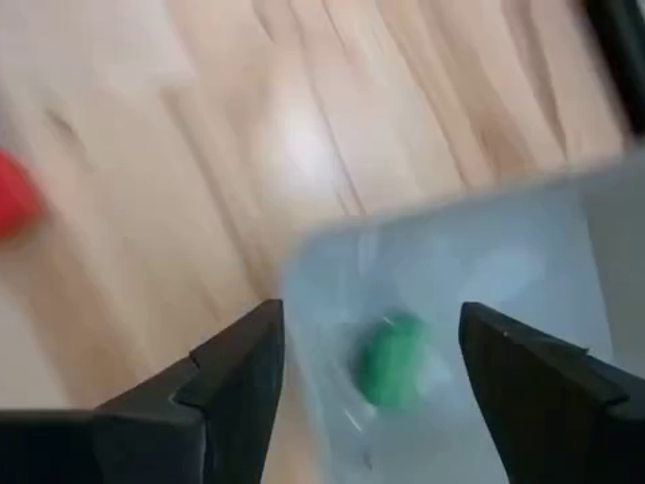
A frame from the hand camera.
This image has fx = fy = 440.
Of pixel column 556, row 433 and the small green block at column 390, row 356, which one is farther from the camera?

small green block at column 390, row 356

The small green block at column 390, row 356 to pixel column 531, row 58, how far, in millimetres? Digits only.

195

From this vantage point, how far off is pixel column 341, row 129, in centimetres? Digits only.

24.5

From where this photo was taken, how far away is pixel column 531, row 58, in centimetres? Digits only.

25.8

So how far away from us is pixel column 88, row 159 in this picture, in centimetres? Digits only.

23.1

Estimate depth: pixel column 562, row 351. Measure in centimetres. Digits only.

7.4

